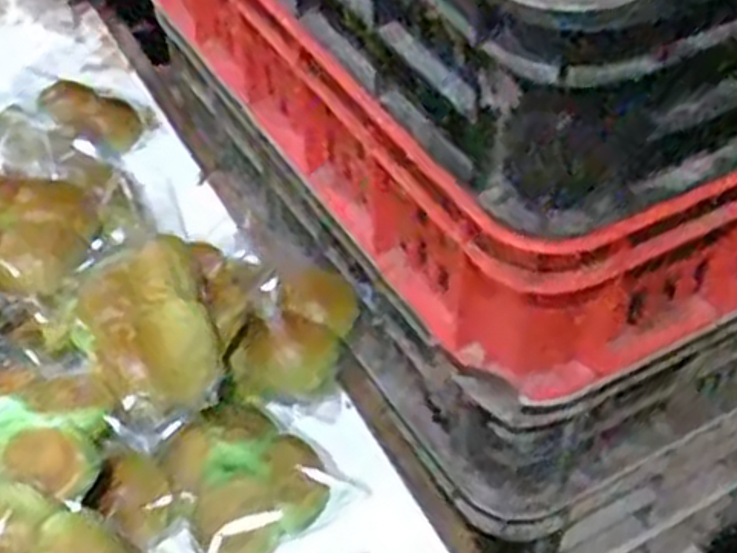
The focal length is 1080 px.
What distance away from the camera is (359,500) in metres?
0.72

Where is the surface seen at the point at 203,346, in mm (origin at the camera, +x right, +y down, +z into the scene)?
(-107, 45, 692)

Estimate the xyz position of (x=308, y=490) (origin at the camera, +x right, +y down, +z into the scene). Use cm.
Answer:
(-3.9, 14.0, 70.3)

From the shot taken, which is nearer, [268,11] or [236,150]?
[268,11]

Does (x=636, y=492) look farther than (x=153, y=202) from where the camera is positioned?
No

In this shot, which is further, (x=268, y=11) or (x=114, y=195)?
(x=114, y=195)

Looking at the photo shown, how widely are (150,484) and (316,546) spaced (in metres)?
0.12

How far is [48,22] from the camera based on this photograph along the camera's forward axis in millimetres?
1155

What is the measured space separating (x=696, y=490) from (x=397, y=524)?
322 mm

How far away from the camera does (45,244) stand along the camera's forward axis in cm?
80.1

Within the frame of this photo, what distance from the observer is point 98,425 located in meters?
0.68

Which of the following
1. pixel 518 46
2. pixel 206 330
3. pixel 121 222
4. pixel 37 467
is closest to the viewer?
pixel 518 46

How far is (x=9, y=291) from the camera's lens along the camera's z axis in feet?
2.48

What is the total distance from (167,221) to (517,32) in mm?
509

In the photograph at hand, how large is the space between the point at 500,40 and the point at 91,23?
0.75 meters

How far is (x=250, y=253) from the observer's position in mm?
916

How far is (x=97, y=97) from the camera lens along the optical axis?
3.331 feet

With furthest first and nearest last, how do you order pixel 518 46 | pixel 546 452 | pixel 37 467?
pixel 546 452 > pixel 37 467 > pixel 518 46

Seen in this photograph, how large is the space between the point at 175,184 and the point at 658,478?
0.47 meters

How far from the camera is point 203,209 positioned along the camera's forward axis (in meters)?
0.94

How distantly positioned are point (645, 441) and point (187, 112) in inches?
19.87

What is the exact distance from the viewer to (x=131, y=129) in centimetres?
99.5

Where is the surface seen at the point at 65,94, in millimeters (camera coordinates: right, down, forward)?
(-285, -171, 1006)
